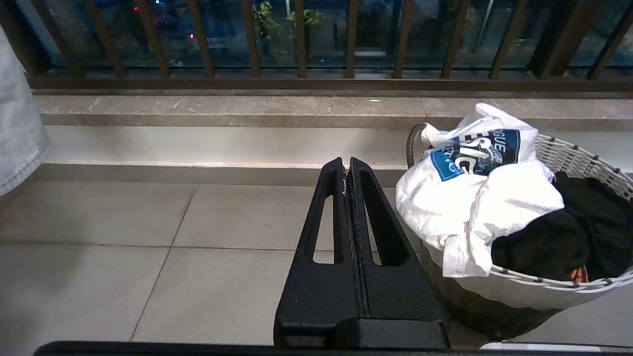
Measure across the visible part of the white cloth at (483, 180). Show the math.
True size ≈ 25.6 cm
Edge pixels: (414, 231), (535, 144)
Size in pixels = sqrt((535 - 414)^2 + (231 - 144)^2) = 149 px
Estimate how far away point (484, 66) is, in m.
0.882
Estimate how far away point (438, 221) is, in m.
0.494
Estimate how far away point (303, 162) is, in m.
0.984
